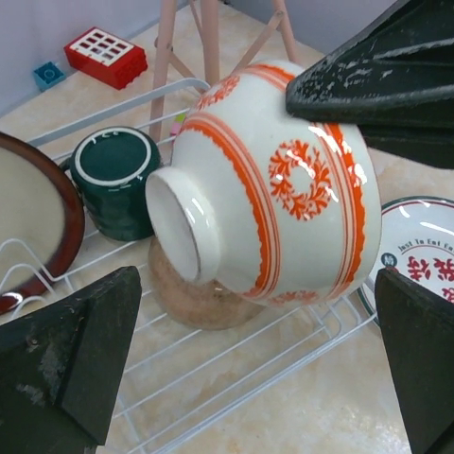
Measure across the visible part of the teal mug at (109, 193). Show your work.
Physical span ≈ 11.1 cm
Endpoints: (105, 235), (117, 125)
Span in the image = sqrt((117 - 105)^2 + (235 - 125)^2) = 111 px
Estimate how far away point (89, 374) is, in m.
0.105
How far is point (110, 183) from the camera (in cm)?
35.9
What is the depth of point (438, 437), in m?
0.097
